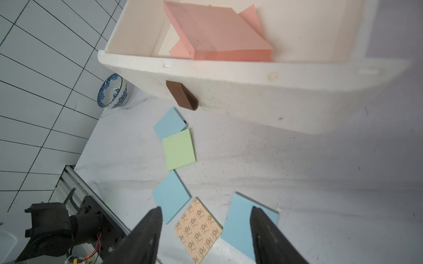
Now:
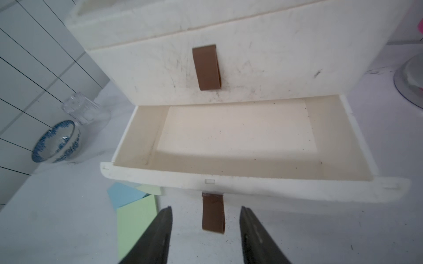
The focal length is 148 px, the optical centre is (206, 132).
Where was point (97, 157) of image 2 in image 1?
[142, 104]
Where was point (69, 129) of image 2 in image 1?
[118, 81]
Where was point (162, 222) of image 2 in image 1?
on the gripper
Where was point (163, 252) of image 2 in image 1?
on the gripper
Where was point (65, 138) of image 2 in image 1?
[116, 89]
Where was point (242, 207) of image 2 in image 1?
on the gripper
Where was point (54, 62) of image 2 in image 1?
[95, 20]
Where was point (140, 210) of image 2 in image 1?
[179, 140]
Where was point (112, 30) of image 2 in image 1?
out of view
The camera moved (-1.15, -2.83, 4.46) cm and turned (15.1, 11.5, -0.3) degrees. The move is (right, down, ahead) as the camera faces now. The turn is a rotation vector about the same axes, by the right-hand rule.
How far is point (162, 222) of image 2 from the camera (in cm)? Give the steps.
Same point in image 1: it moves with the camera, so can't triangulate
Depth by eye ≈ 7.8 cm
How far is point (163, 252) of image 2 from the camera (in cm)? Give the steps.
Same point in image 1: it moves with the camera, so can't triangulate
Depth by eye ≈ 8.0 cm
